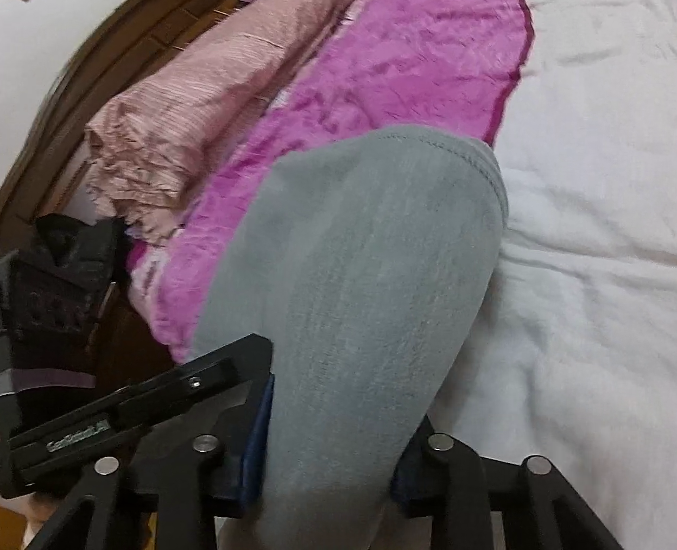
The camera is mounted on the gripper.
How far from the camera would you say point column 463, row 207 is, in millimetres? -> approx. 85 millimeters
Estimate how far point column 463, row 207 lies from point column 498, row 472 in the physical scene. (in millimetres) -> approx. 71 millimeters
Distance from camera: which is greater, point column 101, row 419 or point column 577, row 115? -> point column 577, row 115
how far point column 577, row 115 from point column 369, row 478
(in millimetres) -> approx. 195 millimeters
